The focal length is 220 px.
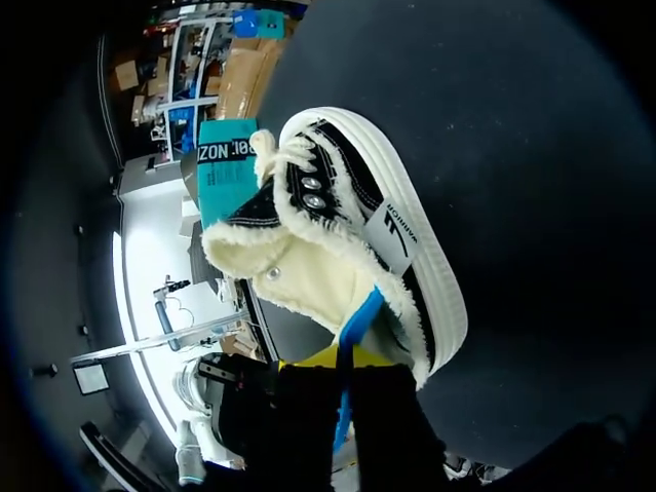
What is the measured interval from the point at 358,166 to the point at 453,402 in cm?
20.9

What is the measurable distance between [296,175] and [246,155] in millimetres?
379

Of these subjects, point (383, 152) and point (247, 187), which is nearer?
point (383, 152)

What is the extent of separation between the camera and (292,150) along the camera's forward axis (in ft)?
0.45

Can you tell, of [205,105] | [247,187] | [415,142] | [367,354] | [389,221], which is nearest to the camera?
[367,354]

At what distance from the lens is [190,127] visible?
2.06m

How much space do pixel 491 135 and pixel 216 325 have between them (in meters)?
1.51

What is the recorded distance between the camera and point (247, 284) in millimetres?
1259

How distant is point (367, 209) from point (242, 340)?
1.57m

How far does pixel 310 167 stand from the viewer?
0.12m

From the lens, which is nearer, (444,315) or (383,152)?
(444,315)

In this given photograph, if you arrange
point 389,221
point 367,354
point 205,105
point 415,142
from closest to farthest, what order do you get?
point 367,354 < point 389,221 < point 415,142 < point 205,105

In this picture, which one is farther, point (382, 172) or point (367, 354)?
point (382, 172)

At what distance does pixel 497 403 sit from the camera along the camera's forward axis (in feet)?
0.30

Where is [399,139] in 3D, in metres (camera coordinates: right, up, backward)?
(0.054, 0.084, -0.146)

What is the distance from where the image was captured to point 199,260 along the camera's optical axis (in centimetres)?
257.9

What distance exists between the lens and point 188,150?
2340 mm

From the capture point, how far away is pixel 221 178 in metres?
0.38

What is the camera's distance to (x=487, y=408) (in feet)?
0.32

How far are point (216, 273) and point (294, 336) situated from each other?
2.57 m

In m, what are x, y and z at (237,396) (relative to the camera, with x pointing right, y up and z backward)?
(-0.088, -0.139, -0.153)

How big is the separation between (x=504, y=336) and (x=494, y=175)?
101mm

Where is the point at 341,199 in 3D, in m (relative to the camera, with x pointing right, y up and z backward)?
(0.007, 0.024, -0.112)
